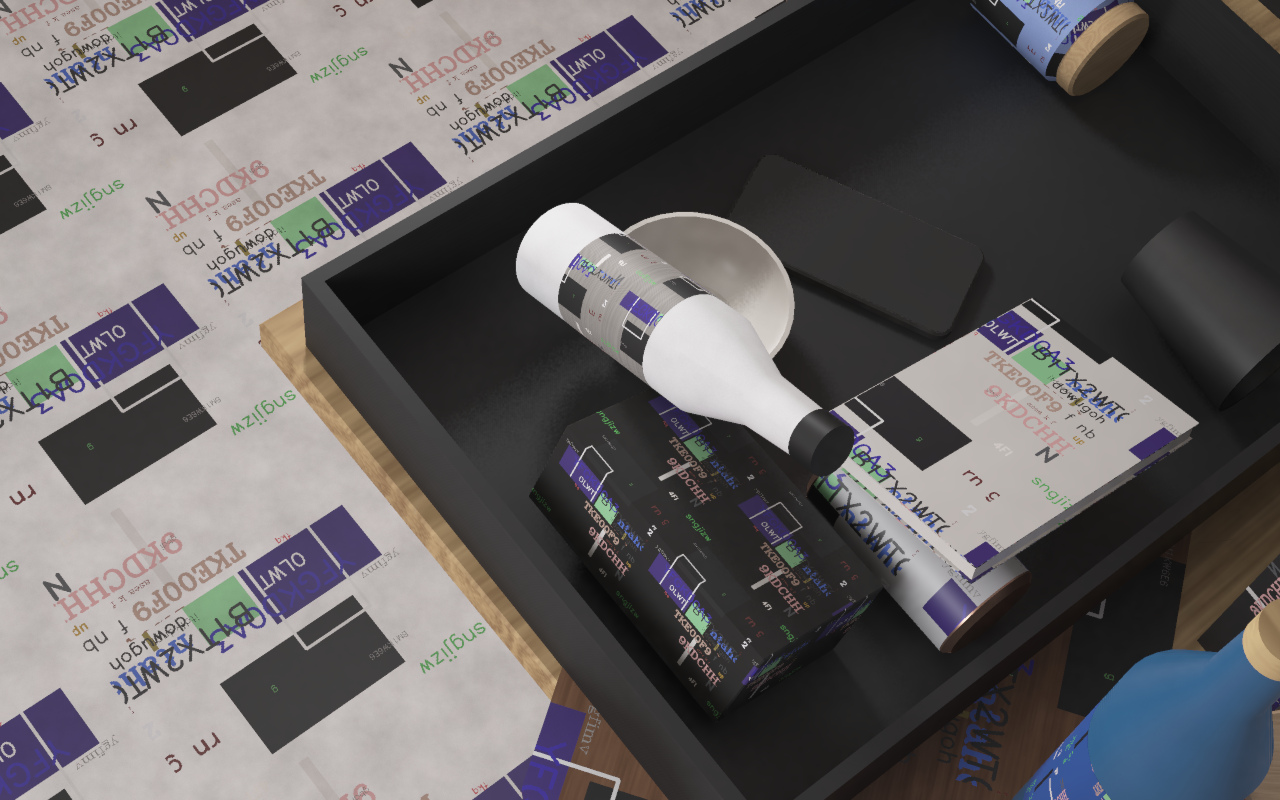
<question>If I'm looking through this camera, how far away is the spot at column 693, row 403 (cm)?</question>
<answer>103.6</answer>
<question>Is the jar at column 1069, row 36 at a shallower depth than the bottle at column 672, row 333? (Y/N)</question>
<answer>N</answer>
<question>depth check: the book at column 1005, row 437 beyond the spot at column 1146, row 107? (Y/N)</question>
<answer>N</answer>
<question>Which object has the greater depth, the spot at column 494, row 68 or the spot at column 601, row 555?</question>
<answer>spot at column 494, row 68</answer>
<question>Distance of the spot at column 1158, row 681 from the lens (cm)?</question>
<answer>88.2</answer>
<question>From the camera, how far is the spot at column 1105, row 481 (cm)?</question>
<answer>106.5</answer>
<question>In three-dimensional space, how far apart are the book at column 1005, row 437 and the bottle at column 672, row 333 (cm)?</question>
<answer>19.8</answer>
<question>Depth of the spot at column 380, row 133 from the viewer (cm)?</question>
<answer>238.6</answer>
